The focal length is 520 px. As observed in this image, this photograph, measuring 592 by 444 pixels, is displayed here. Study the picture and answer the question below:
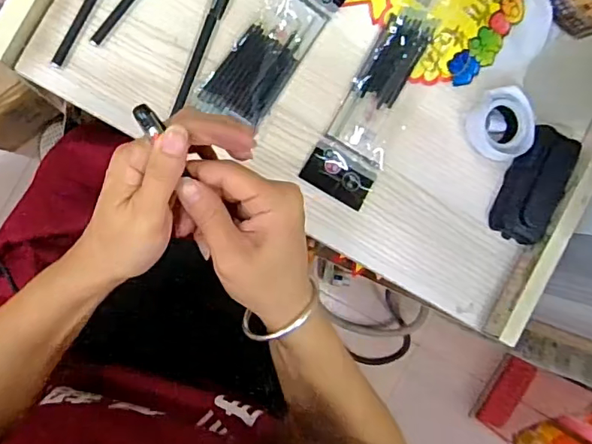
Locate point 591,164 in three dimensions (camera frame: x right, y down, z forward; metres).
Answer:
(0.268, -0.055, 0.518)

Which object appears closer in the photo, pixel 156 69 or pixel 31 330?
pixel 31 330

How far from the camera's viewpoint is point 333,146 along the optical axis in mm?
472

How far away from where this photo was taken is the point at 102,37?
16.06 inches

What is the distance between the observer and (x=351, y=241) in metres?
0.486

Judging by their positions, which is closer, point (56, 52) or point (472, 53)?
point (56, 52)

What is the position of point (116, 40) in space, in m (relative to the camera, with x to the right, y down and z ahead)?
(-0.152, -0.153, 0.412)

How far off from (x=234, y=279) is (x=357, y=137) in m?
0.221

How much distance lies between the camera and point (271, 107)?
0.455 meters

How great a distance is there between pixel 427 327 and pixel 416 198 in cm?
80.5

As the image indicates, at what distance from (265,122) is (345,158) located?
3.17 inches

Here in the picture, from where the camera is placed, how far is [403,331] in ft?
4.062

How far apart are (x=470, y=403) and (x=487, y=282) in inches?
34.02

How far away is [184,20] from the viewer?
0.426 meters

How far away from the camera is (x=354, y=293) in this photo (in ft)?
3.931

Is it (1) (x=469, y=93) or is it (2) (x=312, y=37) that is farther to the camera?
(1) (x=469, y=93)

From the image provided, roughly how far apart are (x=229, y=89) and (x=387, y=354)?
0.932 metres

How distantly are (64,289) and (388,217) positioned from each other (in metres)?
0.298

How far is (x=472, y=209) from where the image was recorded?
0.520 m

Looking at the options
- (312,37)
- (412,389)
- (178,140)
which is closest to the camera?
(178,140)

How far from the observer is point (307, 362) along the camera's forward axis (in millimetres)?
387

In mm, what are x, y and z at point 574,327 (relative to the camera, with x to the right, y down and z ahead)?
(384, 147, 798)

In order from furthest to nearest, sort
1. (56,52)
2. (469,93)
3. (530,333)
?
(530,333) > (469,93) > (56,52)
